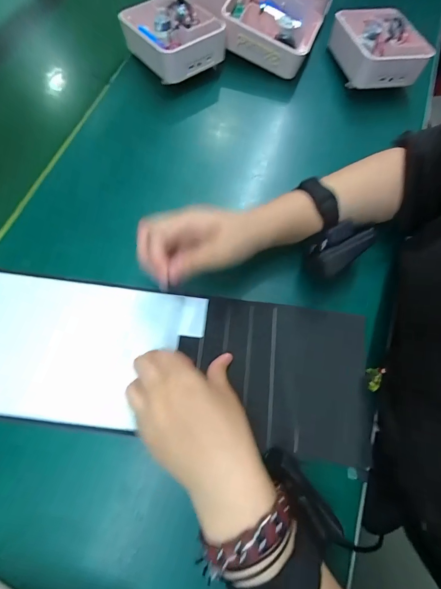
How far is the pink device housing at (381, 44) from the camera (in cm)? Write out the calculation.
Endpoints: (328, 49), (435, 49)
Real span: about 15.3 cm
Apparent span = 435 - 328 = 107 px
Focal length: about 290 px
Distance = focal length * real span / apparent span = 290 * 15.3 / 107 = 41.5 cm
